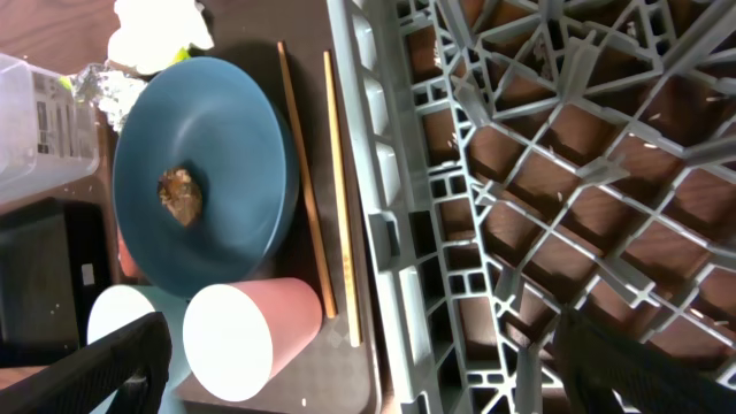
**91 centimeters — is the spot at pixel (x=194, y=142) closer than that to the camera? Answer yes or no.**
yes

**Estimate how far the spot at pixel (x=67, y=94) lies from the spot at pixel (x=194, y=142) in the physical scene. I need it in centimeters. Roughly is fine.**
18 centimeters

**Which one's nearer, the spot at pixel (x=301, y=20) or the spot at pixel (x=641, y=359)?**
the spot at pixel (x=641, y=359)

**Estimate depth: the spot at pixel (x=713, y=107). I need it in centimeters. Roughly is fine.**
21 centimeters

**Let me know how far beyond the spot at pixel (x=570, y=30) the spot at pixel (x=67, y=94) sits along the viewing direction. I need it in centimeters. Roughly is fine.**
19 centimeters

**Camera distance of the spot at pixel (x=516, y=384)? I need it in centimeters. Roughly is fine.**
22 centimeters

